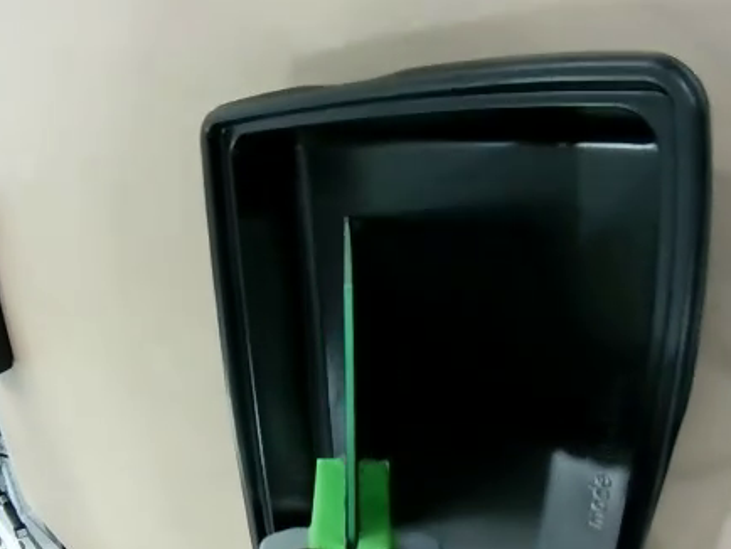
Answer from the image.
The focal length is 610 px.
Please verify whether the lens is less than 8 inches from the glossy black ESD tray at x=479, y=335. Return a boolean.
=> true
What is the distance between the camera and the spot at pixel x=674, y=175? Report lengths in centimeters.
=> 9.4 centimeters
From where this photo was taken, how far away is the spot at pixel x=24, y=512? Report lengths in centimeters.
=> 152.6 centimeters
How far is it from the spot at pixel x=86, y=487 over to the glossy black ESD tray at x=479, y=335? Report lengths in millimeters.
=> 417 millimeters
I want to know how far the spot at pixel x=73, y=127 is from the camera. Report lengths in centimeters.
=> 30.8 centimeters
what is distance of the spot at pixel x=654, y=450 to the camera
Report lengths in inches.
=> 4.1 inches
